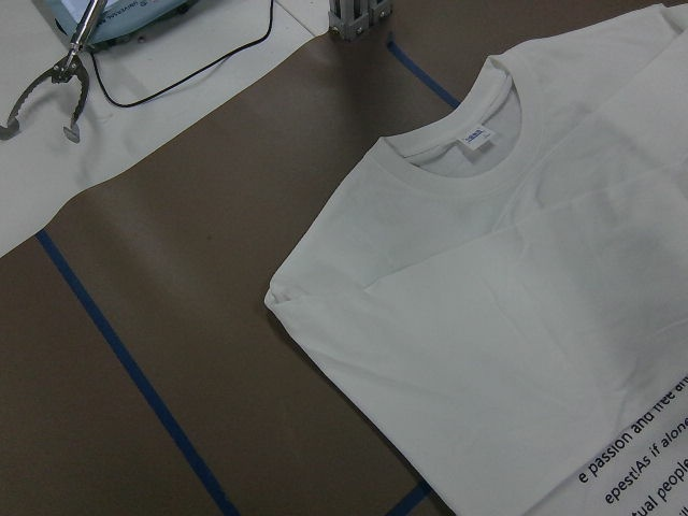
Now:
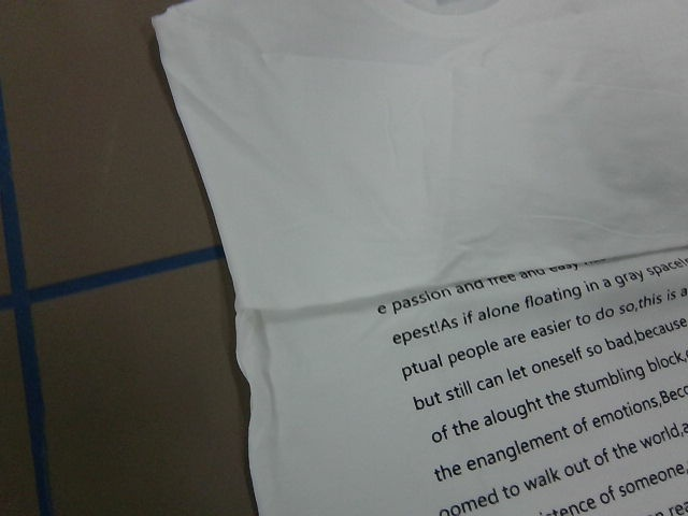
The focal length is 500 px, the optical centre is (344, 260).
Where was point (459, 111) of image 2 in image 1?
[548, 262]
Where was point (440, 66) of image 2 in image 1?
[509, 226]
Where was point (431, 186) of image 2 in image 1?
[564, 345]
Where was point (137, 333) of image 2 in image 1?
out of view
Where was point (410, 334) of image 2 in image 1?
[617, 489]
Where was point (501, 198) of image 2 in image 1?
[624, 326]
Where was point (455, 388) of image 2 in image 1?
out of view
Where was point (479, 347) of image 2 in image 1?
[677, 471]
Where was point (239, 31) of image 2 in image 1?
[336, 279]
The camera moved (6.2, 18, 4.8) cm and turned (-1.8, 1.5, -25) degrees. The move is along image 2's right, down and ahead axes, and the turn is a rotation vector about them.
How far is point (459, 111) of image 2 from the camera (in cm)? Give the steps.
In image 1: (548, 262)
Lens distortion: small
Without the rotation = (548, 262) rotated by (1.8, -1.5, 25) degrees = (517, 329)
Shift in y = 329 - 111 = 218 px
Pixels from centre = 329 - 260 = 69 px
Depth = (focal length · move down - pixels from centre · move ahead) / shift = (500 · 18 - 69 · 4.8) / 218 = (9000 - 331.2) / 218 = 8668.8 / 218 = 39.8 cm
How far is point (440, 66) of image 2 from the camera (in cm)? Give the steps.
In image 1: (509, 226)
Lens distortion: small
Without the rotation = (509, 226) rotated by (1.8, -1.5, 25) degrees = (497, 281)
Shift in y = 281 - 66 = 215 px
Pixels from centre = 281 - 260 = 21 px
Depth = (focal length · move down - pixels from centre · move ahead) / shift = (500 · 18 - 21 · 4.8) / 215 = (9000 - 100.8) / 215 = 8899.2 / 215 = 41.4 cm
